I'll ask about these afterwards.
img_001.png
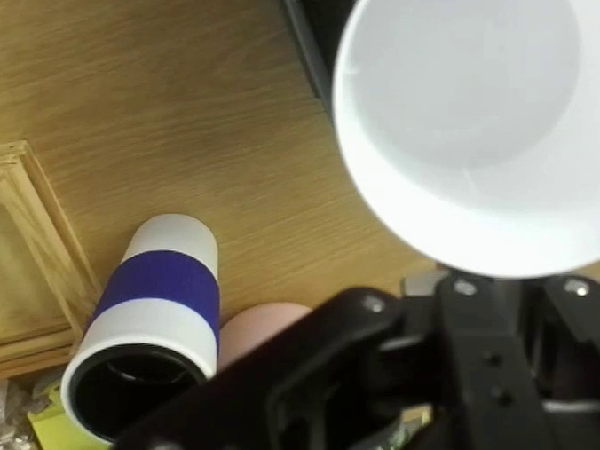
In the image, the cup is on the left.
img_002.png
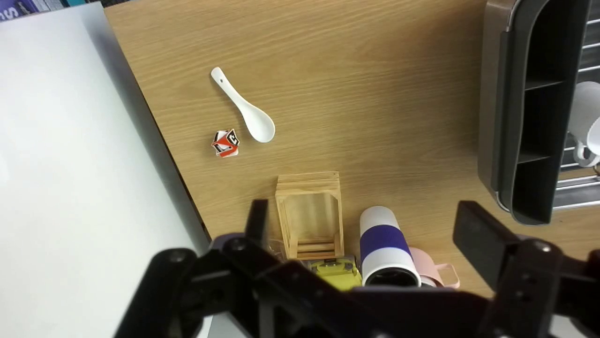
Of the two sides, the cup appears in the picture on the right.
